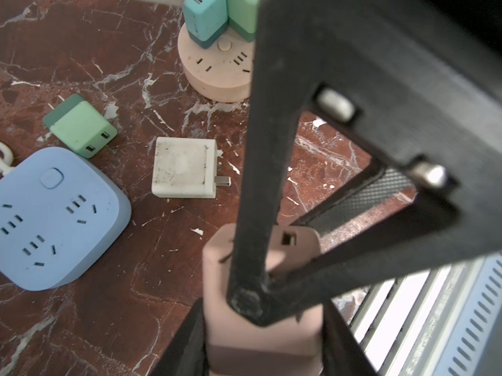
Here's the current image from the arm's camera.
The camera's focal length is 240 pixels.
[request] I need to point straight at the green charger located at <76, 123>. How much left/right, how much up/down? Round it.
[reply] I'd say 7 in to the left and 1 in up.
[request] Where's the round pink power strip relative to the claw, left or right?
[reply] It's left for the round pink power strip.
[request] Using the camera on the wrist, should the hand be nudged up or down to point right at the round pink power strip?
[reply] Go up.
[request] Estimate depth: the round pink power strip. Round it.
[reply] The camera is 10 in from the round pink power strip.
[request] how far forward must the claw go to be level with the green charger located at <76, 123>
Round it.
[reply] That'd be 7 in.
